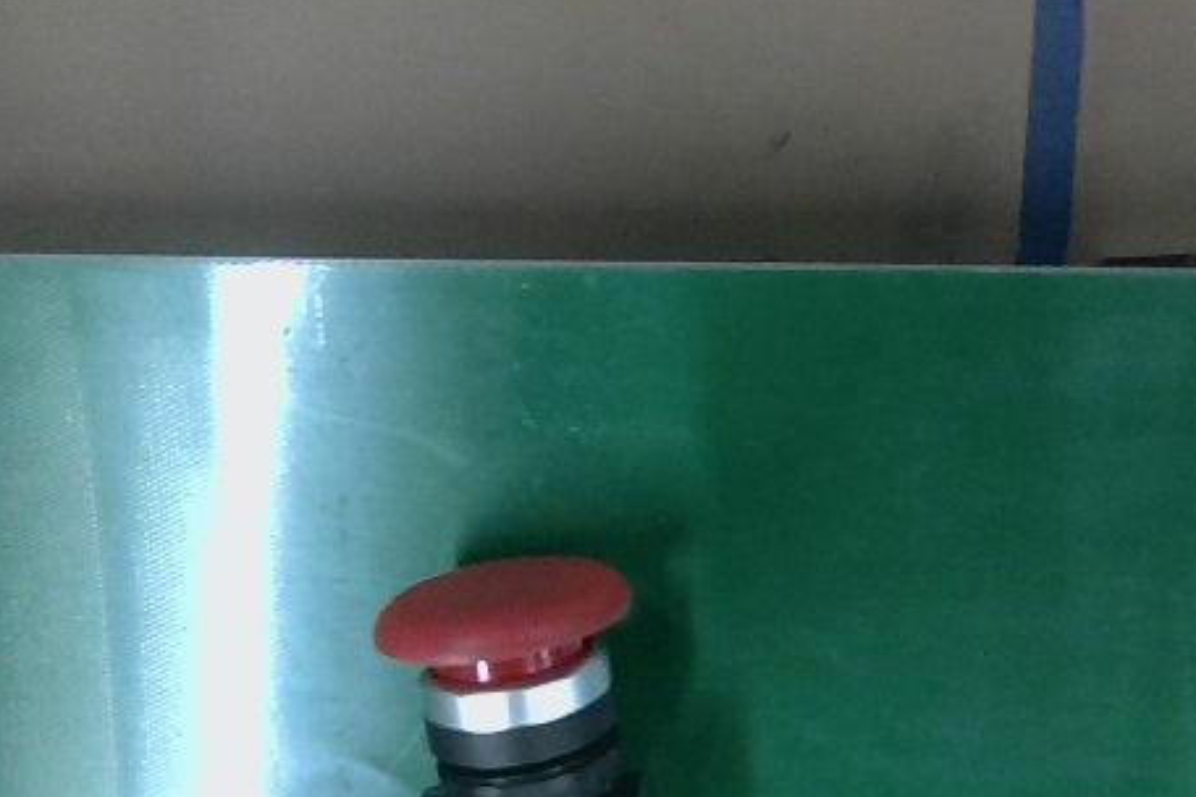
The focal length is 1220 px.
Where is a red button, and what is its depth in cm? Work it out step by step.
Pixel: (504, 620)
Endpoints: (375, 641), (630, 602)
Span in pixels = sqrt((630 - 375)^2 + (641 - 602)^2) = 258 px
Actual span: about 3.6 cm
Depth = focal length * actual span / span in pixels = 1220 * 3.6 / 258 = 17.0 cm
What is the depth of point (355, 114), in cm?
25.6
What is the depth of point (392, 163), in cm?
25.7
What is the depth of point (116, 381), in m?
0.199
